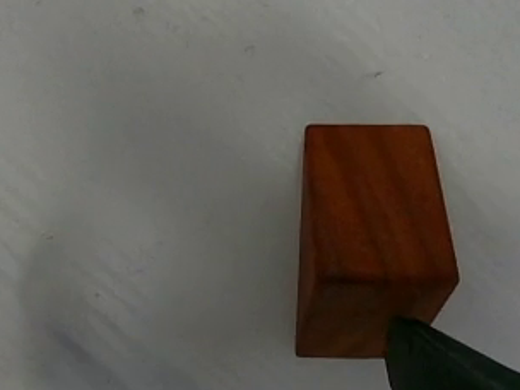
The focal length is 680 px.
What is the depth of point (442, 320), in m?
0.170
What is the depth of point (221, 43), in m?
0.158
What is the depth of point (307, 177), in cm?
15.0
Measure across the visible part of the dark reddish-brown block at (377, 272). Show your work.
True size ≈ 5.7 cm
Edges: (377, 125), (377, 356)
Size in pixels = 356 - 125 = 231 px
